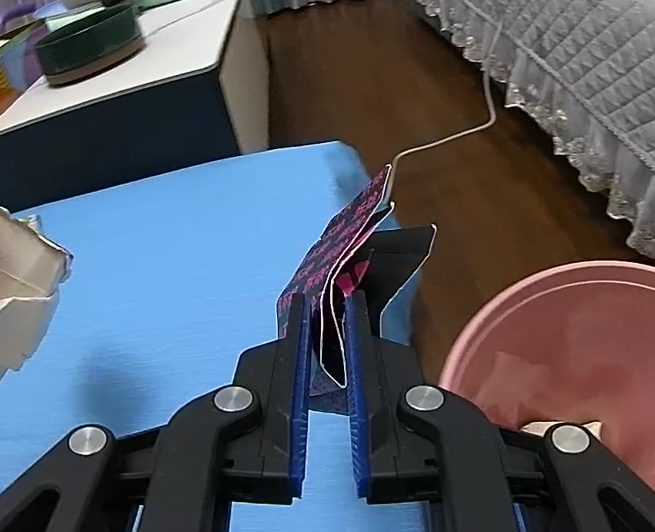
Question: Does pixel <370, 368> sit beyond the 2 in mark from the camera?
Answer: yes

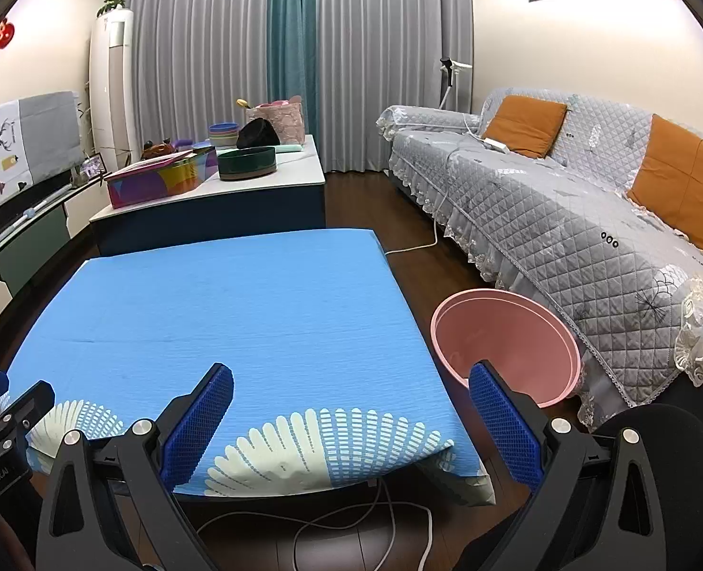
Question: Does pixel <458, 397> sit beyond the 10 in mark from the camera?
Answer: yes

